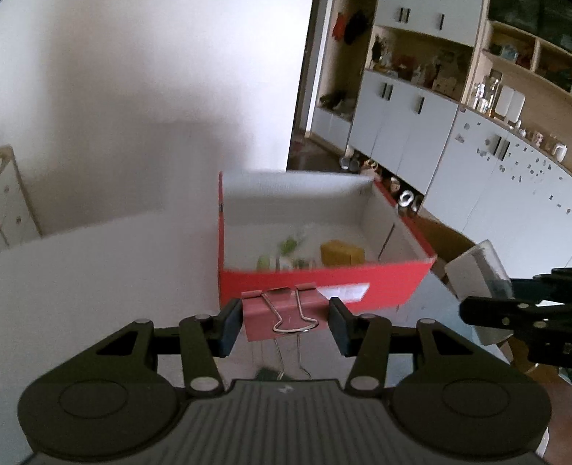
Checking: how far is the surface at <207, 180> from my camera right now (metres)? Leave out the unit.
1.19

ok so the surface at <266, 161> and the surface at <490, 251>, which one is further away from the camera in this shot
surface at <266, 161>

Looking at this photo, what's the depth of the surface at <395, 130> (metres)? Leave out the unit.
1.98

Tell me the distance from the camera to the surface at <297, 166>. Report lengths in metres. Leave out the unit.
2.40

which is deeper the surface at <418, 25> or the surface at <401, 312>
surface at <418, 25>

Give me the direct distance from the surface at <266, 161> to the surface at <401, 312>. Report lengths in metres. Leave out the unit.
1.07

